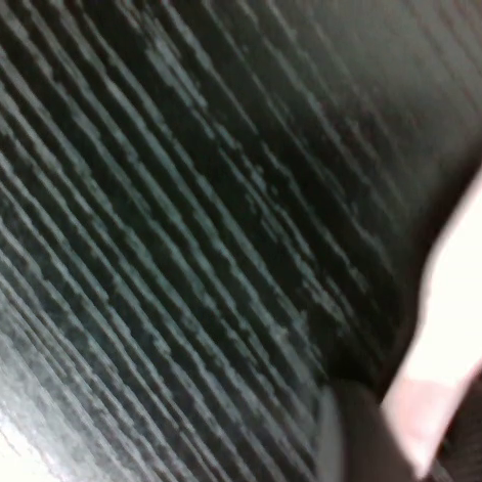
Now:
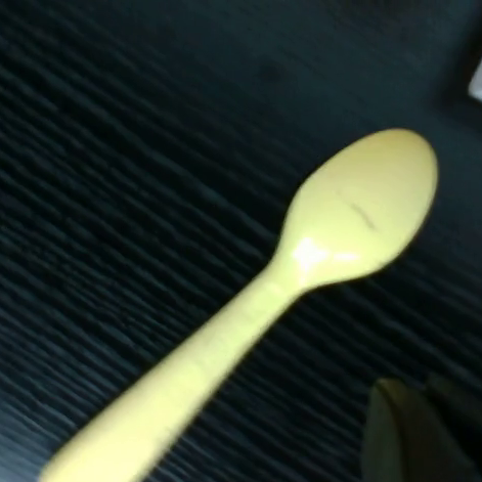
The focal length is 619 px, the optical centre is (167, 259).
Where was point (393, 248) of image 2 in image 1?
out of view
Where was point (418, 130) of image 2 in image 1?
out of view
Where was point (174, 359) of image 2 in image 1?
out of view
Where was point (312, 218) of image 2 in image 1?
out of view
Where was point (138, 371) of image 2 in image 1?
out of view
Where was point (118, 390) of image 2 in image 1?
out of view
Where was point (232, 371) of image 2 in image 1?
out of view
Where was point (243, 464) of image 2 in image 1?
out of view
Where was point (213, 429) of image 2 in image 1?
out of view
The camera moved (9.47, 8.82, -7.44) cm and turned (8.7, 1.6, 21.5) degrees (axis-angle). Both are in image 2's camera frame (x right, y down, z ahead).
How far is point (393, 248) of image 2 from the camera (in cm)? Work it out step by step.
In image 1: out of view, so can't triangulate
Depth ≈ 19.0 cm
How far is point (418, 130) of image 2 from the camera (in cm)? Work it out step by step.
In image 1: out of view, so can't triangulate
Depth ≈ 19.7 cm
